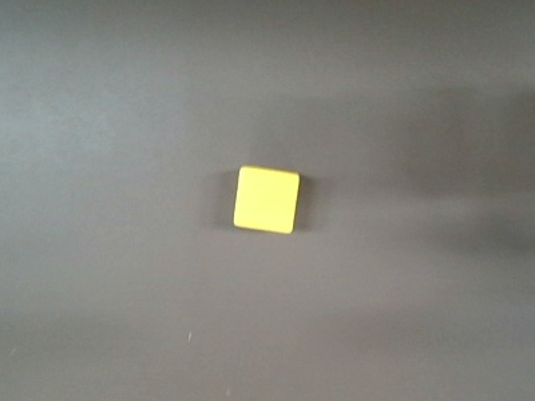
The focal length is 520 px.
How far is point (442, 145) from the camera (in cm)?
47.2
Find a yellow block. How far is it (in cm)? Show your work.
Location: (265, 207)
Edge pixels: (262, 230), (270, 168)
Span in pixels = √((270 - 262)² + (230 - 168)²) = 63 px
True span ≈ 5.2 cm
Distance = focal length · true span / span in pixels = 520 · 5.2 / 63 = 42.9 cm
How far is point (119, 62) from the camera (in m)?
0.46
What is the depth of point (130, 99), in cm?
46.3
